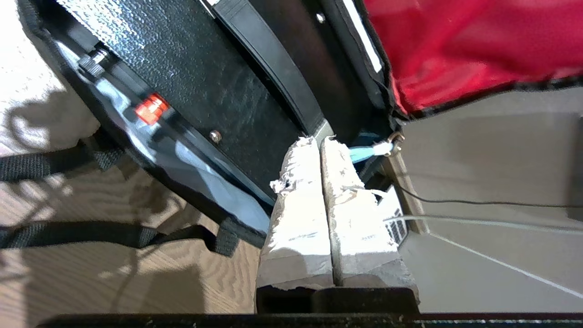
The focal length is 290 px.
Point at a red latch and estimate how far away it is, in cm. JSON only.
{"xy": [153, 108], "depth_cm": 22.9}
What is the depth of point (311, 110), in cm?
29.1
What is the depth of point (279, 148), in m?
0.301
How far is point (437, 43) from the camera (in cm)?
28.9
